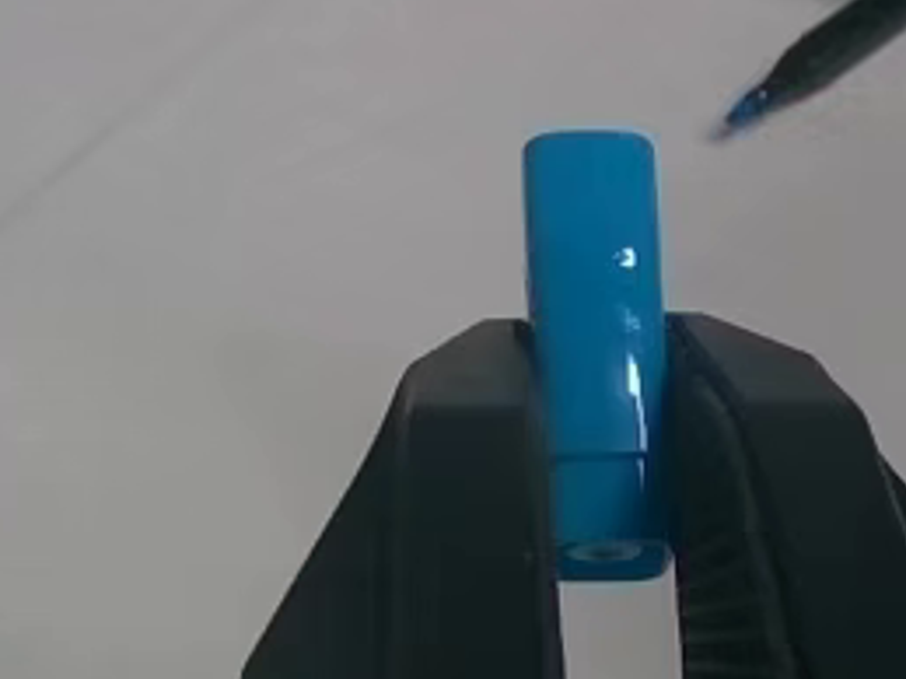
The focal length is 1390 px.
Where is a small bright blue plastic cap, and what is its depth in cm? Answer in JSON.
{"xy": [585, 180], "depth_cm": 10.0}
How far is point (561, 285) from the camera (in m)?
0.097
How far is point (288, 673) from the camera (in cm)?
6.8
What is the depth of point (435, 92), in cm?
30.2
